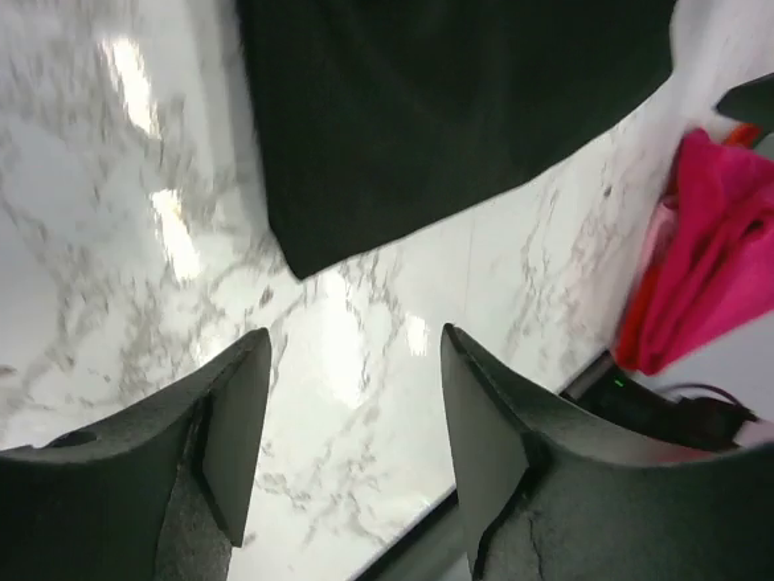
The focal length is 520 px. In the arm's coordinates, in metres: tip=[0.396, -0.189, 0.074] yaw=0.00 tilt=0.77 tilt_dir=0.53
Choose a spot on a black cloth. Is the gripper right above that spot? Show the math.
Black cloth: at (420, 82)
Spot straight below the gripper: (242, 257)
Gap right in the picture ≈ 0.067 m
Gap up in the picture ≈ 0.057 m
Picture right, in the arm's axes = (cos(yaw), sin(yaw)) = (cos(0.00), sin(0.00)) = (1.000, 0.000)
Picture up, in the arm's axes = (-sin(yaw), cos(yaw)) = (0.000, 1.000)
Move = gap right × picture right + gap up × picture up = 0.067 × (1.000, 0.000) + 0.057 × (0.000, 1.000) = (0.067, 0.057) m
Target = tip + move = (0.396, -0.189) + (0.067, 0.057) = (0.463, -0.132) m
Distance to move = √(0.067² + 0.057²) = 0.088 m
Lined up (within 0.02 m)? 0.088 ≥ 0.02, so no
